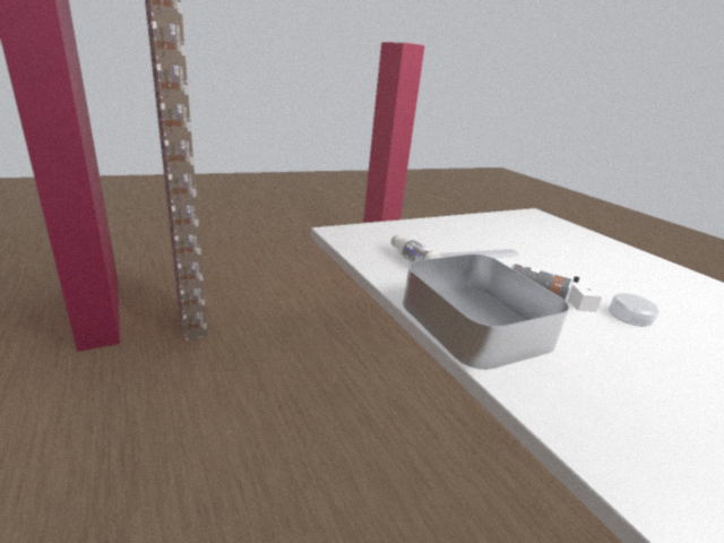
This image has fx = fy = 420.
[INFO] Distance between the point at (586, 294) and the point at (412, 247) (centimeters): 38.0
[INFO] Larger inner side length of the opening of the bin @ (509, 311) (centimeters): 24.0
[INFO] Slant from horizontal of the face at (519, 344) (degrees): 90
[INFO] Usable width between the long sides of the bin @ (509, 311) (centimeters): 20.7
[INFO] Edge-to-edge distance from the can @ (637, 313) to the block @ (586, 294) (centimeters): 2.7
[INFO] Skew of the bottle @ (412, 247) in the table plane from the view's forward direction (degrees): 36
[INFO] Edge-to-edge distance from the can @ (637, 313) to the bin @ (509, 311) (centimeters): 19.6
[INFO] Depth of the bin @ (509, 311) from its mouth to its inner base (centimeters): 8.0
